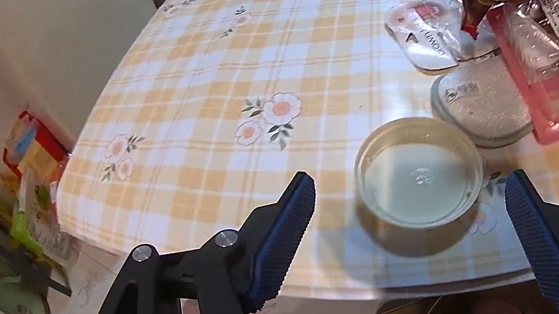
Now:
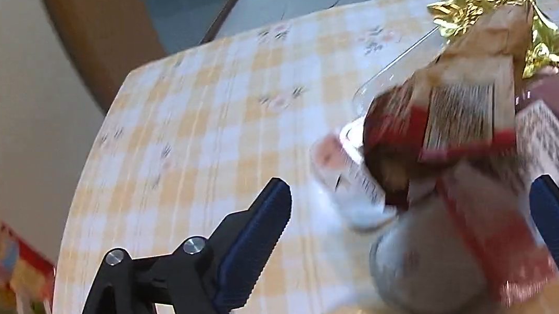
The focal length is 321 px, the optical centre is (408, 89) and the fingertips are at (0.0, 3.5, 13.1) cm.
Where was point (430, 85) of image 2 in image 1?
out of view
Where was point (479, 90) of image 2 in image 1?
out of view
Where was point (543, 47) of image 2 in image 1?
out of view
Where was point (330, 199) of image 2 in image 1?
[400, 47]
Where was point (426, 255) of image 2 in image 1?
[483, 88]
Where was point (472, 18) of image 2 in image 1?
out of view
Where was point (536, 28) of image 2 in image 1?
out of view
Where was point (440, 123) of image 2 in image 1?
out of view
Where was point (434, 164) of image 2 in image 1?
out of view
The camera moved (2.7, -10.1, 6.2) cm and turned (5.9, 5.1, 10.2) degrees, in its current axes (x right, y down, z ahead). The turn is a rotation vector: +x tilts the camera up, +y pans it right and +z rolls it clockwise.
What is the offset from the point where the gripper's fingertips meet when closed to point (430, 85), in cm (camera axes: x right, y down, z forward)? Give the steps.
Match in image 1: out of view, so can't triangulate
Depth ≈ 17.9 cm
Right of the camera = (x - centre x) × depth / focal length = (430 - 408) × 17.9 / 321 = 1.2 cm
Down from the camera = (y - centre y) × depth / focal length = (85 - 89) × 17.9 / 321 = -0.2 cm
From the fingertips = (right, down, depth) - fingertips = (1.2, -0.2, 17.9) - (0.0, 3.5, 13.1) = (1.2, -3.7, 4.8) cm
Between the fingers? no
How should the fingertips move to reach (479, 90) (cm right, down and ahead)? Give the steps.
Match in image 1: out of view, so can't triangulate
Depth ≈ 16.7 cm
Right of the camera = (x - centre x) × depth / focal length = (479 - 408) × 16.7 / 321 = 3.7 cm
Down from the camera = (y - centre y) × depth / focal length = (90 - 89) × 16.7 / 321 = 0.1 cm
From the fingertips = (right, down, depth) - fingertips = (3.7, 0.1, 16.7) - (0.0, 3.5, 13.1) = (3.7, -3.4, 3.6) cm
Between the fingers? no
